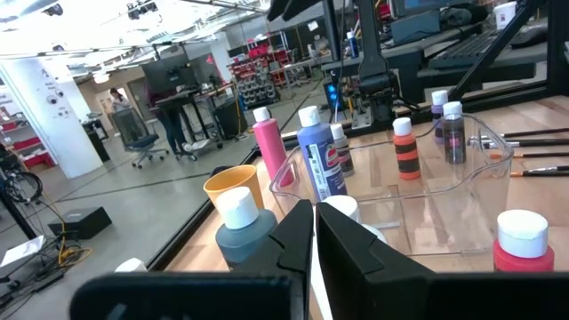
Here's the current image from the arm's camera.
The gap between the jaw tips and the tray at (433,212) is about 9.2 inches.
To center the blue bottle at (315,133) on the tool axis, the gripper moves 1.0 inches to the right and 1.4 inches down.
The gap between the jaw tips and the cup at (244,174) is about 13.9 inches.
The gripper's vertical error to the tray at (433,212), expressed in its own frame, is 3.6 inches down.
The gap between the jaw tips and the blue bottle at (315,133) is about 10.4 inches.
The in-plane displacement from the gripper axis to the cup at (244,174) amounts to 3.1 inches to the left and 4.6 inches down.
